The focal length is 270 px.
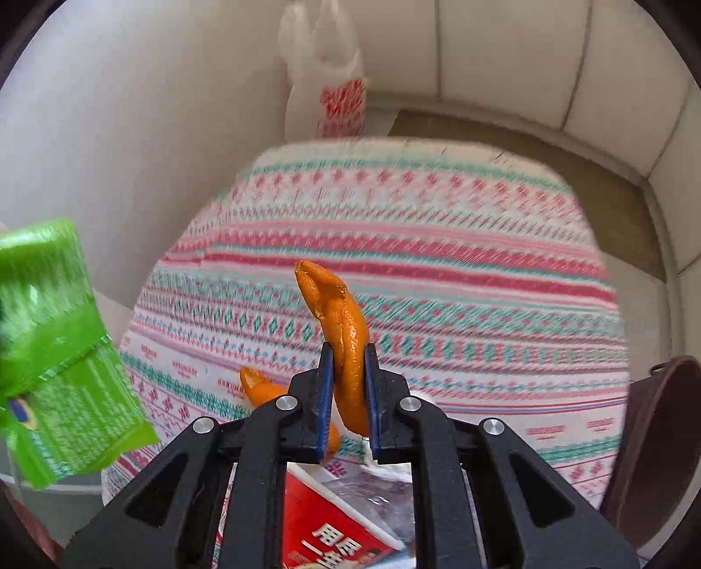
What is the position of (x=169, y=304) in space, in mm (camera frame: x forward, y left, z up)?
(296, 237, -24)

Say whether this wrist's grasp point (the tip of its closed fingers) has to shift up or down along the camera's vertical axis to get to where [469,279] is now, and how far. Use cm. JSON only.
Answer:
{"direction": "up", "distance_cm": 4.3}

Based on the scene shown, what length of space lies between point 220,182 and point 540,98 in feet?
2.950

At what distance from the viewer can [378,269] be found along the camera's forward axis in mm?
265

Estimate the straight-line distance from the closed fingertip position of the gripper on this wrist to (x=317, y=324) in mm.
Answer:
128

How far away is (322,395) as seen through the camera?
0.084 meters

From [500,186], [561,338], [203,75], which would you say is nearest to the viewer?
[561,338]

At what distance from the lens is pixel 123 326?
11.42 inches

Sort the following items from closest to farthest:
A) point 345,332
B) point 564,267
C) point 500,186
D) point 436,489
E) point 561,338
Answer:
point 436,489 → point 345,332 → point 561,338 → point 564,267 → point 500,186

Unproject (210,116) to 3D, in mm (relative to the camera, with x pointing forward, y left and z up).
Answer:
(438, 299, 364)

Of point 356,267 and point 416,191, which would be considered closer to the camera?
point 356,267

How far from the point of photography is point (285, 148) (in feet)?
1.246

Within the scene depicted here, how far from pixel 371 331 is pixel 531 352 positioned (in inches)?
6.02

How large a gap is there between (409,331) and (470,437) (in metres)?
0.171

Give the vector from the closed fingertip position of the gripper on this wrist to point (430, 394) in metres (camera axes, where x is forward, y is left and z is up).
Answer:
(0.080, -0.066, -0.055)

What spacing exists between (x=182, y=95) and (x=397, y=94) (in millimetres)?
640

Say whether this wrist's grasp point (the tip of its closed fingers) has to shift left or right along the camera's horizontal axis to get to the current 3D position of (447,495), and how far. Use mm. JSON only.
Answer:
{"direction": "right", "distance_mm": 20}

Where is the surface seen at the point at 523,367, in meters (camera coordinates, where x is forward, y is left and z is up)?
(0.200, -0.155, -0.073)

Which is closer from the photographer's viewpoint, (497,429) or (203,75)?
(497,429)

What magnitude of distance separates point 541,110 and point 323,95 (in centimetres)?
63.5

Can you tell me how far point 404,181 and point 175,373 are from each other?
1.167ft

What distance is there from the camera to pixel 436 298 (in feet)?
0.794

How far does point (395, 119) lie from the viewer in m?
0.759

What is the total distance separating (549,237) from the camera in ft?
0.808

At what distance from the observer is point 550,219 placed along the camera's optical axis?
0.835ft

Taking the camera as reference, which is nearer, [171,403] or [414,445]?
[414,445]

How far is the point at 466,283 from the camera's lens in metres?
0.243
